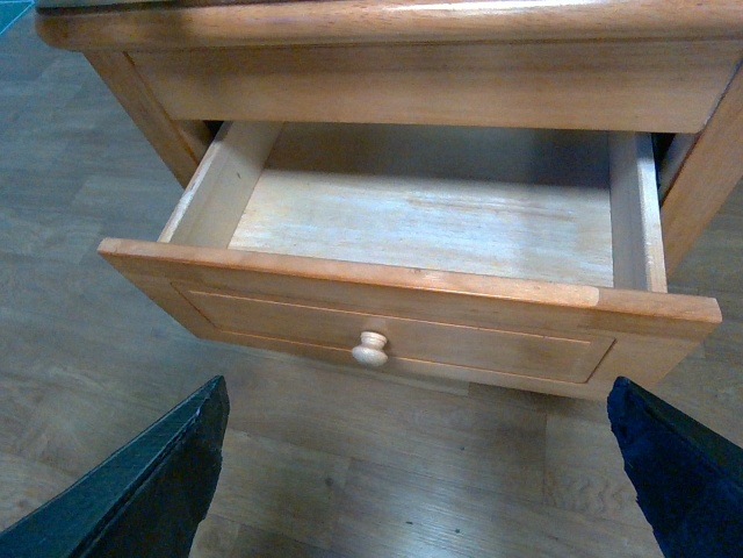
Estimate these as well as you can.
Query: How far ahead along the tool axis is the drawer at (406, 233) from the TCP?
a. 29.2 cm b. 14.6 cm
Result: a
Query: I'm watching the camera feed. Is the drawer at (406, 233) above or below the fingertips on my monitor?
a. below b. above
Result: b
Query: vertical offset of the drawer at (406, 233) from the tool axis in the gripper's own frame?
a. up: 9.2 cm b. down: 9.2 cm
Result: b
